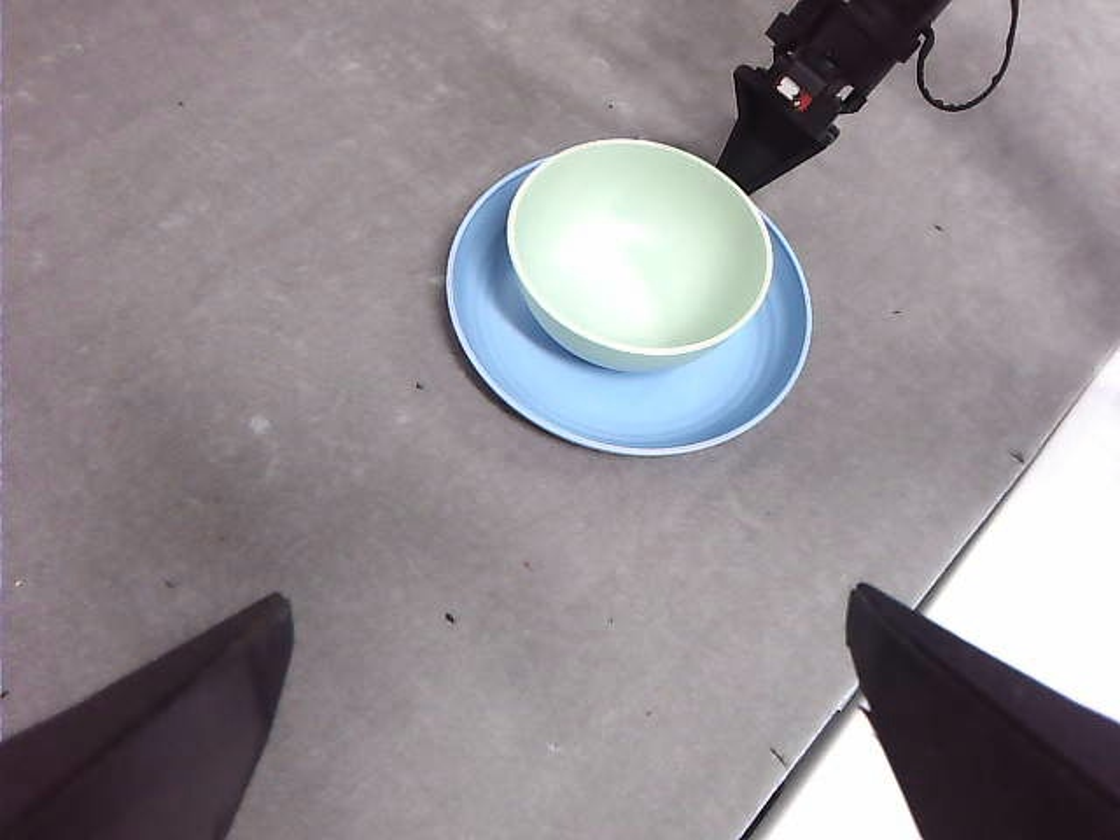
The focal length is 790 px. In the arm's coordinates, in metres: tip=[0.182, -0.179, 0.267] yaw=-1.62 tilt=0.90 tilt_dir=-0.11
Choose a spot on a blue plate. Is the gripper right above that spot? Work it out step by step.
Blue plate: at (693, 406)
Spot straight below the gripper: (526, 797)
Error right in the image: about 0.084 m
Error up in the image: about 0.189 m
Image right, in the arm's axes = (cos(yaw), sin(yaw)) = (cos(-1.62), sin(-1.62)) = (-0.049, -0.999)
Image up, in the arm's axes = (-sin(yaw), cos(yaw)) = (0.999, -0.049)
Move = error right * image right + error up * image up = 0.084 * (-0.049, -0.999) + 0.189 * (0.999, -0.049) = (0.185, -0.093) m
Goal = tip + move = (0.182, -0.179) + (0.185, -0.093) = (0.367, -0.272) m
Distance to move = sqrt(0.185^2 + (-0.093)^2) = 0.207 m
Lined up (within 0.02 m)? 0.207 >= 0.02, so no
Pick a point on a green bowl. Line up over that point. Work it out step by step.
Green bowl: at (639, 249)
Spot straight below the gripper: (526, 797)
Error right in the image: about 0.057 m
Error up in the image: about 0.290 m
Image right, in the arm's axes = (cos(yaw), sin(yaw)) = (cos(-1.62), sin(-1.62)) = (-0.049, -0.999)
Image up, in the arm's axes = (-sin(yaw), cos(yaw)) = (0.999, -0.049)
Move = error right * image right + error up * image up = 0.057 * (-0.049, -0.999) + 0.290 * (0.999, -0.049) = (0.287, -0.071) m
Goal = tip + move = (0.182, -0.179) + (0.287, -0.071) = (0.469, -0.250) m
Distance to move = sqrt(0.287^2 + (-0.071)^2) = 0.296 m
Lined up already (within 0.02 m)? 0.296 >= 0.02, so no
